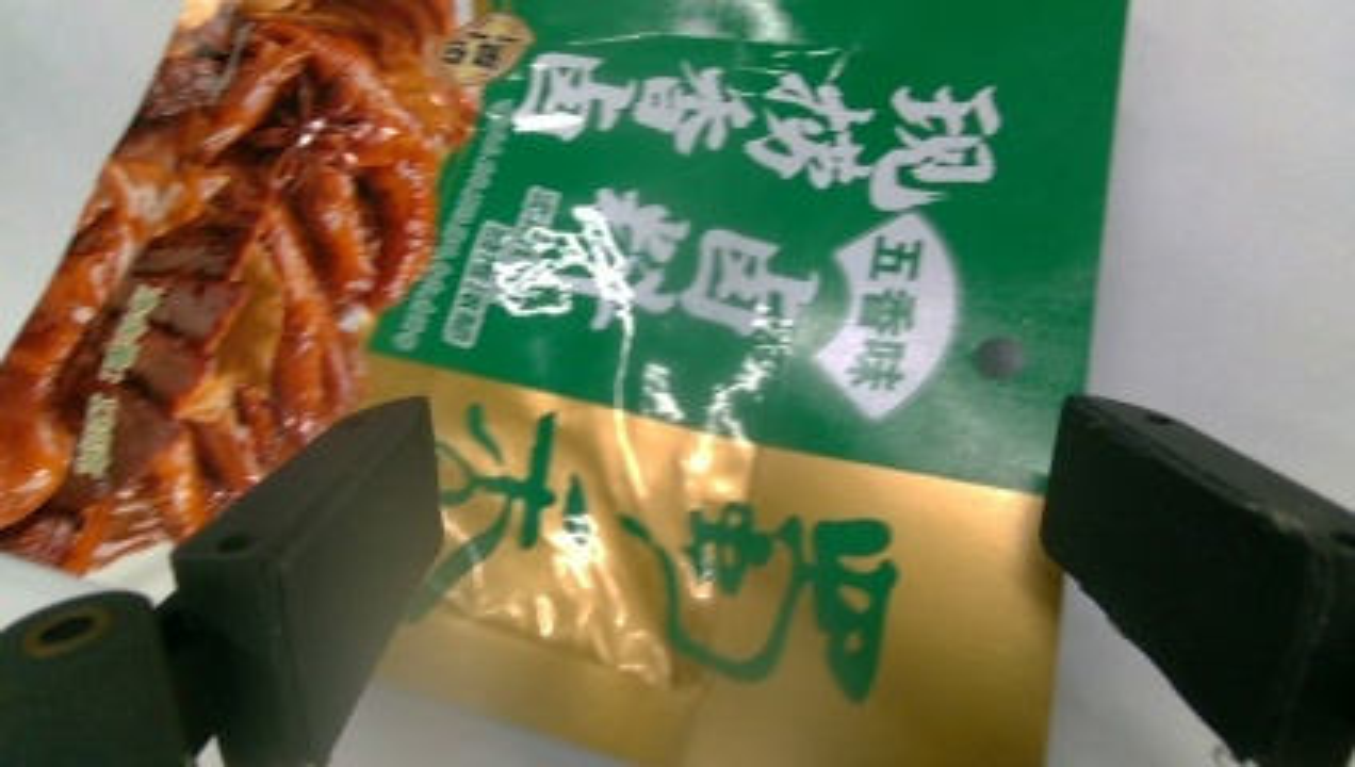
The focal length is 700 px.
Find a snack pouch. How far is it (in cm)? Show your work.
Pixel: (736, 333)
Endpoints: (375, 376), (1081, 384)
Size in pixels = √((1081 - 375)² + (384 - 376)²) = 706 px
Physical size ≈ 13.1 cm
Depth = focal length × physical size / size in pixels = 700 × 13.1 / 706 = 13.0 cm
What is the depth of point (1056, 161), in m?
0.131
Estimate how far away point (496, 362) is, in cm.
13.6
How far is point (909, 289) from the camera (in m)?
0.130
